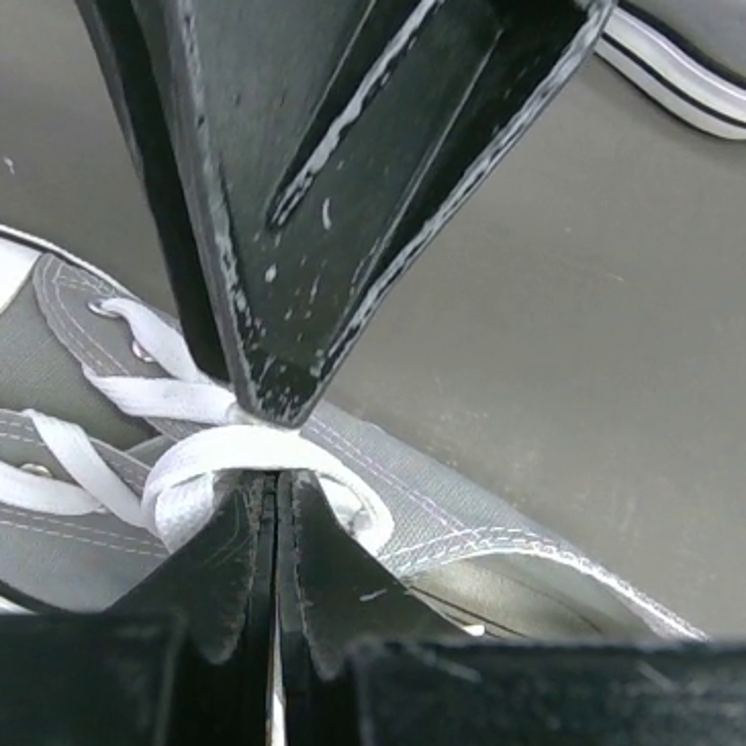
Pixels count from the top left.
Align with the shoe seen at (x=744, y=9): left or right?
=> Right!
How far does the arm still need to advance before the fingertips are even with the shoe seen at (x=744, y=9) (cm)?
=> That'd be 18.8 centimetres.
